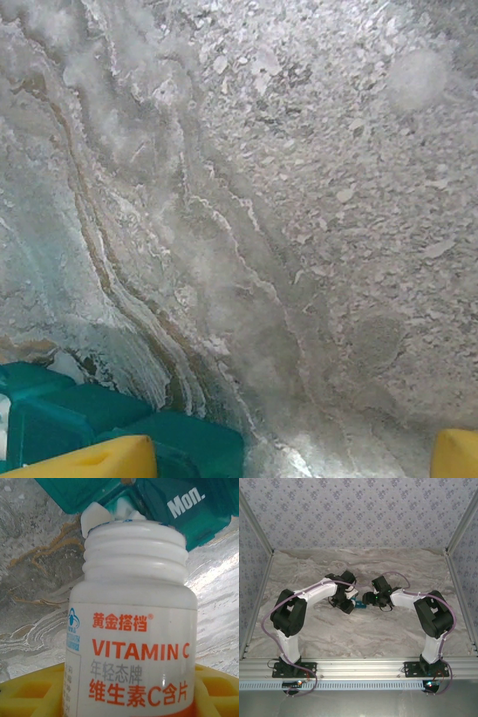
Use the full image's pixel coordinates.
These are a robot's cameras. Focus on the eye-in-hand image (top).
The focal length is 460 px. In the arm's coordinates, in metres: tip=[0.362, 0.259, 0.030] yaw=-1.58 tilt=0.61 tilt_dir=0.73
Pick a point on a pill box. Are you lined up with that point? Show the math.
Pill box: pixel (194, 469)
Where the gripper would land if lowered straight down: (319, 434)
Gap right in the picture ≈ -0.019 m
Gap up in the picture ≈ -0.002 m
Picture right, in the arm's axes = (cos(yaw), sin(yaw)) = (cos(-1.58), sin(-1.58)) = (-0.009, -1.000)
Picture up, in the arm's axes = (-sin(yaw), cos(yaw)) = (1.000, -0.009)
Move = gap right · picture right + gap up · picture up = -0.019 · (-0.009, -1.000) + (-0.002) · (1.000, -0.009) = (-0.002, 0.019) m
New position = tip + move = (0.362, 0.259) + (-0.002, 0.019) = (0.360, 0.278) m
Distance to move = √((-0.002)² + 0.019²) = 0.019 m
Lined up (within 0.02 m)? 0.019 < 0.02, so yes
